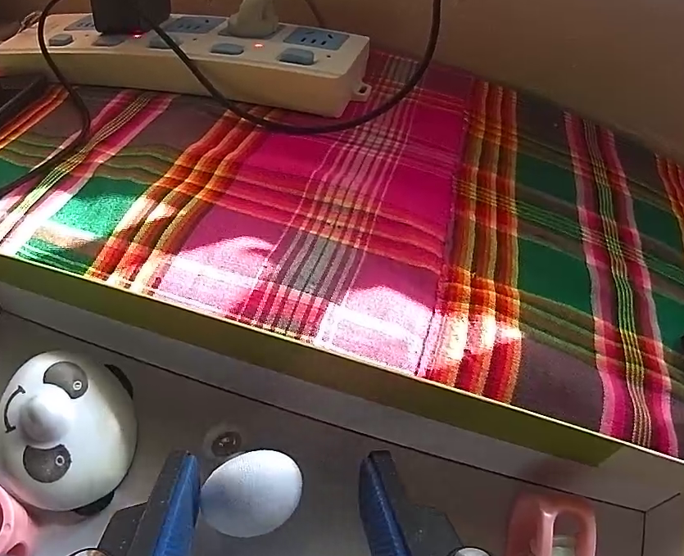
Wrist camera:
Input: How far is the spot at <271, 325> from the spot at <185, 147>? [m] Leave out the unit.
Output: 0.115
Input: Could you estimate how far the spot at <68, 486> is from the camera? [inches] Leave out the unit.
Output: 4.2
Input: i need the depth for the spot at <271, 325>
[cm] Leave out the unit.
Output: 16.5
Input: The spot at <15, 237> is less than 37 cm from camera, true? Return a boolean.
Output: true
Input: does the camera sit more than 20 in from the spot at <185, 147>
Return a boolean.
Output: false
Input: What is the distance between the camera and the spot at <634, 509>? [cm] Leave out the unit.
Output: 13.2
